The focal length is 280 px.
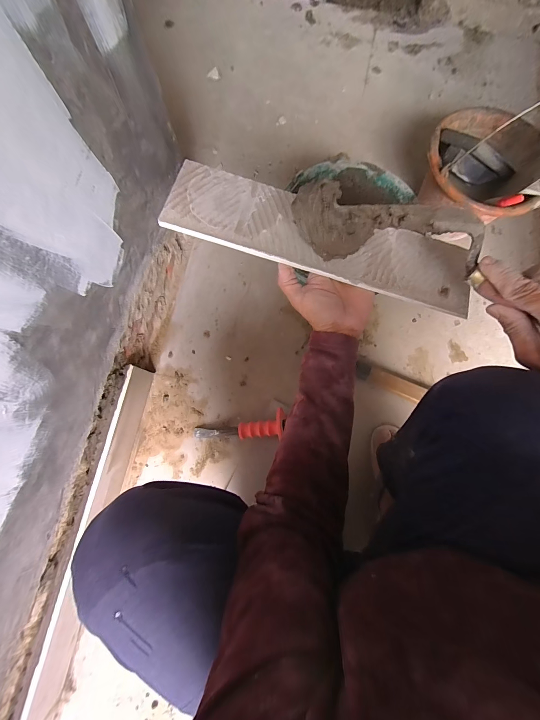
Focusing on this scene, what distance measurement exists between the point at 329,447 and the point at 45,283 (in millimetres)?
357

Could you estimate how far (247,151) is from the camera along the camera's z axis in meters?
0.721

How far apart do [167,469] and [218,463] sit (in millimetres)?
104

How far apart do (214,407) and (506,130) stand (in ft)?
2.793

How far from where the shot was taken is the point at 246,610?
0.217 metres

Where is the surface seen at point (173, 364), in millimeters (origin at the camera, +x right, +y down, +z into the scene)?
(-215, 10, 625)

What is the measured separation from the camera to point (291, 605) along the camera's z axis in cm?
20.6

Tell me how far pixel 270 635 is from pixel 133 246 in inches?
19.26

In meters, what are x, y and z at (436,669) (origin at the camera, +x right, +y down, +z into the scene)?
(0.103, 0.191, 0.173)

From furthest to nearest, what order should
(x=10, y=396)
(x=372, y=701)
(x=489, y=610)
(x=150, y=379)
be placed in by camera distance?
1. (x=150, y=379)
2. (x=10, y=396)
3. (x=489, y=610)
4. (x=372, y=701)

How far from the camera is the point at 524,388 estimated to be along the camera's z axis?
211mm

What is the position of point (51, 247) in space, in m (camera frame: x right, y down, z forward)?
(-0.229, -0.117, 0.294)

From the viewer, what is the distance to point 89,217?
1.110ft

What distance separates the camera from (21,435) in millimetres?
307

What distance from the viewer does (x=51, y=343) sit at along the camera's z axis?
12.76 inches

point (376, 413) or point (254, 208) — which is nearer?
point (254, 208)

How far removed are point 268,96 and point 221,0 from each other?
1.190 feet

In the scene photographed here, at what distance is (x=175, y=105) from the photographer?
0.746 meters

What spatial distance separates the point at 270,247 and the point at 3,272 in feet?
0.845

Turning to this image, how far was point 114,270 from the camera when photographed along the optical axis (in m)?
0.405

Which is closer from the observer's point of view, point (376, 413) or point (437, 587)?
point (437, 587)

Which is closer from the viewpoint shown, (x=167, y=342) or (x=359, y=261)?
(x=359, y=261)

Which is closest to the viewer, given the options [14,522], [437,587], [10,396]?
[437,587]
